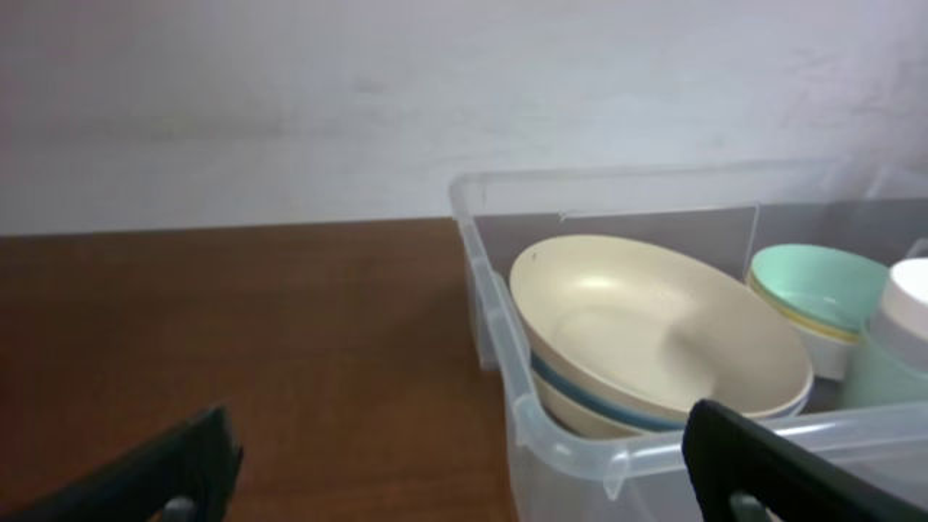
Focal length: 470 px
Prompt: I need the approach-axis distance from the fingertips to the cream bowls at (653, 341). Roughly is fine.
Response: 24 cm from the fingertips.

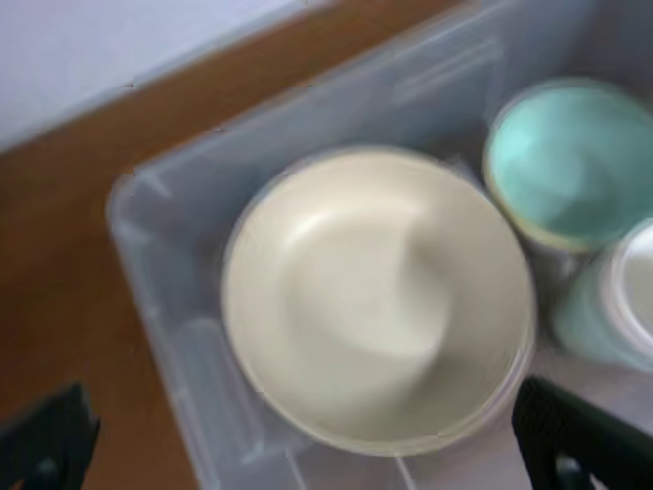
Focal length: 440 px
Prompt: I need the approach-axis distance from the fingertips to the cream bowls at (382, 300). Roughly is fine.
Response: 22 cm from the fingertips.

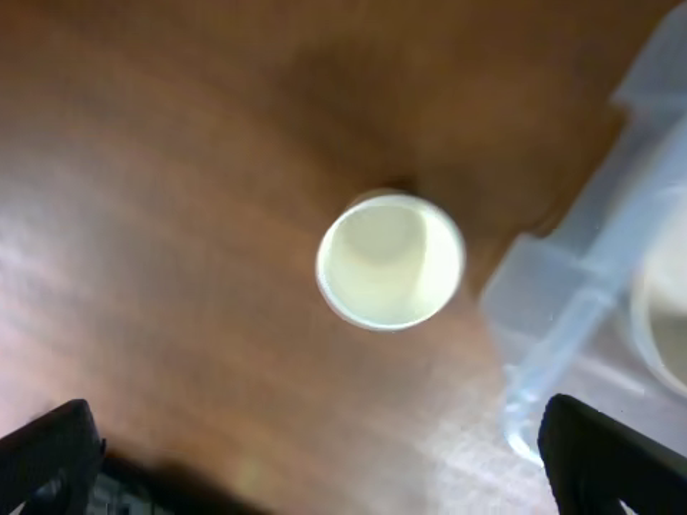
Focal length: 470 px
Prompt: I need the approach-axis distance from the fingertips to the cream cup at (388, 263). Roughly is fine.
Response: 22 cm from the fingertips.

